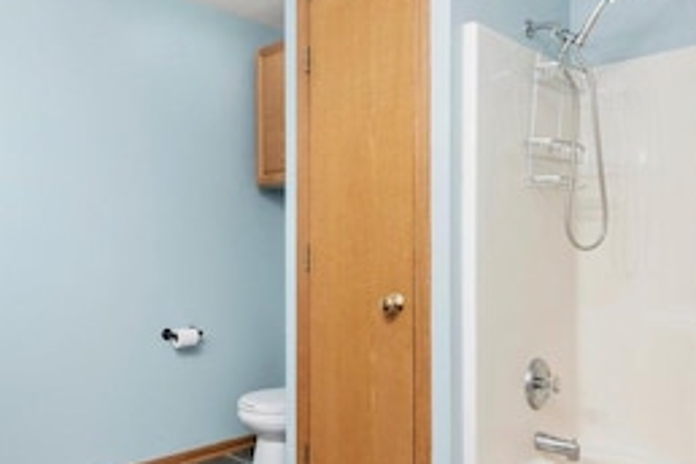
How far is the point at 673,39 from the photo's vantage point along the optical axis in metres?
2.34

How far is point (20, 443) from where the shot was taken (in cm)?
238

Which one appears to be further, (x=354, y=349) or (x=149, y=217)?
(x=149, y=217)

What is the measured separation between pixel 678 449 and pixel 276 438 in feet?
5.03

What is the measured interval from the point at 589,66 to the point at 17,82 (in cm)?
218

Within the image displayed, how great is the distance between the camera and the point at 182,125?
9.99 ft

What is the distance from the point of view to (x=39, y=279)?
2.49m

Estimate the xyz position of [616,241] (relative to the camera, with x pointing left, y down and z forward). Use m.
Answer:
(-0.90, 0.05, 2.37)

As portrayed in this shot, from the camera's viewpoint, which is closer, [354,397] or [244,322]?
[354,397]

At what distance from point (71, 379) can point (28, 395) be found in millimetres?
195

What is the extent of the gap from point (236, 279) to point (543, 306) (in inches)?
64.1

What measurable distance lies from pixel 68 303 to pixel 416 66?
1.72m

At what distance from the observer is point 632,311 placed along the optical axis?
7.62ft

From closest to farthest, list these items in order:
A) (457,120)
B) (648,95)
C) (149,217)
1. (457,120)
2. (648,95)
3. (149,217)

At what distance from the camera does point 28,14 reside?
2495 millimetres

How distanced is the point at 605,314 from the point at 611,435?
419 millimetres

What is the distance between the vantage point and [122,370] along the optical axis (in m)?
2.77

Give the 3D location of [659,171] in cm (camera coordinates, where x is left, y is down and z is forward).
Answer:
(-99, -18, 229)

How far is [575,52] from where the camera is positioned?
7.98 feet

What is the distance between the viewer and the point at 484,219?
1.98 metres

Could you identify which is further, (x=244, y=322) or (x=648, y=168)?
(x=244, y=322)

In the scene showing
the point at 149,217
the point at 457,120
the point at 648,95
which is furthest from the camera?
the point at 149,217

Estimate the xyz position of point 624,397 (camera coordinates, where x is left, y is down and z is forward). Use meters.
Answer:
(-0.92, 0.58, 2.31)
